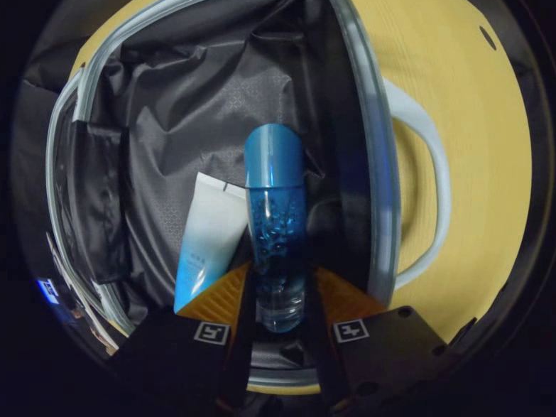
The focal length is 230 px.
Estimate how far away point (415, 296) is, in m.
0.18
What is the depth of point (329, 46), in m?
0.12
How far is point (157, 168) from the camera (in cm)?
19.8
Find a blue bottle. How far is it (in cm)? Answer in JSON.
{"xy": [277, 284], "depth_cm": 13.0}
